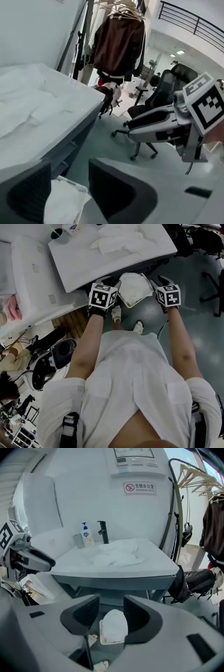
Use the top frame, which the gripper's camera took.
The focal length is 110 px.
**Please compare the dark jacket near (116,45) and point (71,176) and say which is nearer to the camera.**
point (71,176)

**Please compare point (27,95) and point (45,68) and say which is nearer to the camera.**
point (27,95)

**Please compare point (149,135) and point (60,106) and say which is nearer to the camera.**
point (149,135)

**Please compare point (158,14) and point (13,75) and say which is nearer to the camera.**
point (13,75)

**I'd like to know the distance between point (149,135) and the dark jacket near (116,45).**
123.7 cm

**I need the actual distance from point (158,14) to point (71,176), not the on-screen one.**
601.7 cm

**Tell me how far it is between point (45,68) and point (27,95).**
26.7 cm

